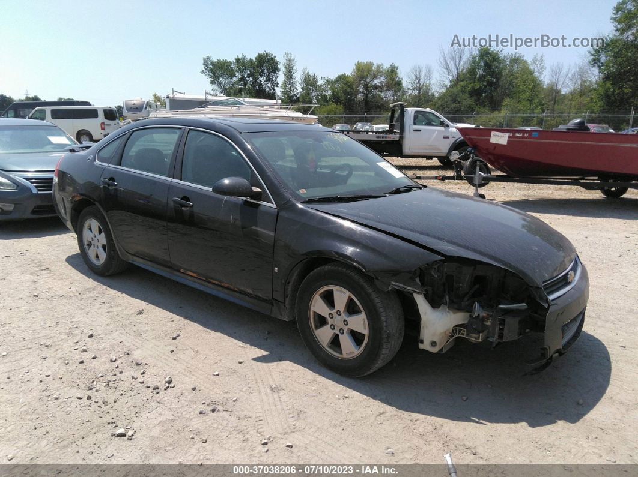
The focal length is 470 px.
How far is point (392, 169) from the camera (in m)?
4.51
